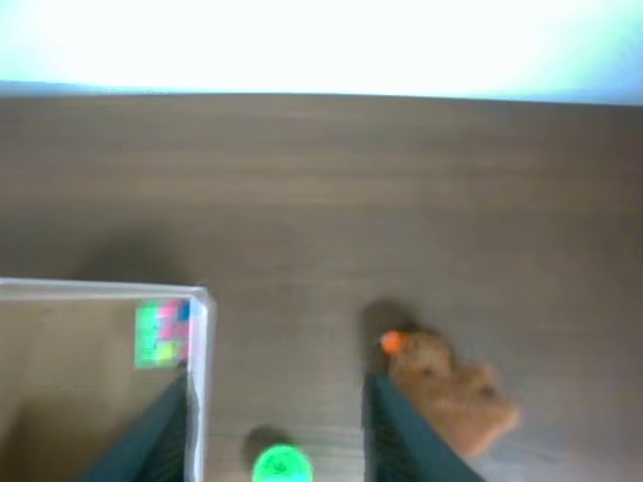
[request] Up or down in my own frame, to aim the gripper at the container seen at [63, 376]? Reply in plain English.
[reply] For pointing at the container seen at [63, 376], the required vertical shift in the gripper's own frame is down.
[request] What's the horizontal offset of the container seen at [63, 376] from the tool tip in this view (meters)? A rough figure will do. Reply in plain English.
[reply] The left/right gap between the gripper fingers and the container seen at [63, 376] measures 0.21 m left.
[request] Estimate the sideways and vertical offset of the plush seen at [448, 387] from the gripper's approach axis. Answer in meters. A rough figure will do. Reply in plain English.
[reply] The sideways and vertical offset from the gripper's axis to the plush seen at [448, 387] is 0.16 m right and 0.21 m down.
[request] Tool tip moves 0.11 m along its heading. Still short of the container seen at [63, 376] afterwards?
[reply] yes
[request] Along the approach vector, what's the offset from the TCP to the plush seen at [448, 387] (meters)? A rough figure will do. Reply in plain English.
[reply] Only counting the approach direction, the plush seen at [448, 387] is forward of the fingertip plane by 0.22 m.
